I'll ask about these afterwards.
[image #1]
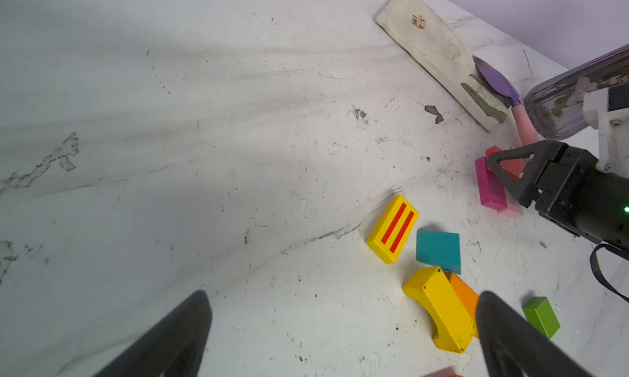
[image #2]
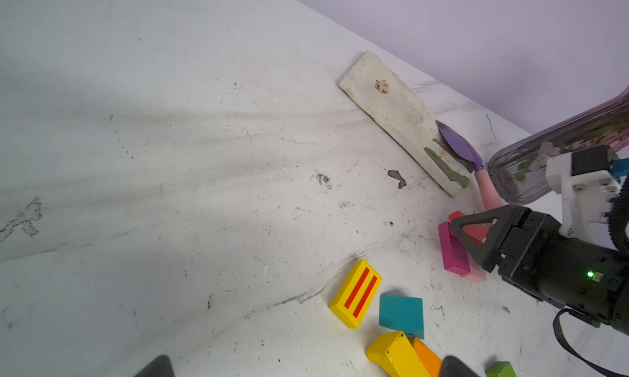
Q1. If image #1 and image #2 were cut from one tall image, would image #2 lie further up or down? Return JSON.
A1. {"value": "up"}

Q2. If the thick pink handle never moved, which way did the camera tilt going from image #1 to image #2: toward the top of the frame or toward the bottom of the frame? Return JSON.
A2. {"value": "toward the top of the frame"}

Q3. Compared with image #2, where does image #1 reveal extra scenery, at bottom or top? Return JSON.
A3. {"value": "bottom"}

